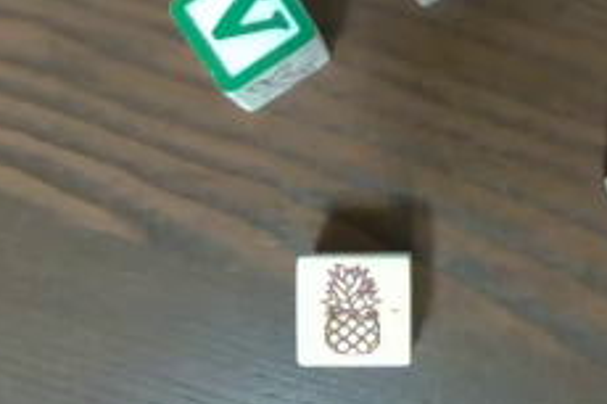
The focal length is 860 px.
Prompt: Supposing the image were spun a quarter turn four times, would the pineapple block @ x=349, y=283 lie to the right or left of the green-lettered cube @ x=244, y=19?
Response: Right.

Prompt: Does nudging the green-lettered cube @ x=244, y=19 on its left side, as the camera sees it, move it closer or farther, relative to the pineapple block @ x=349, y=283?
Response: Closer.

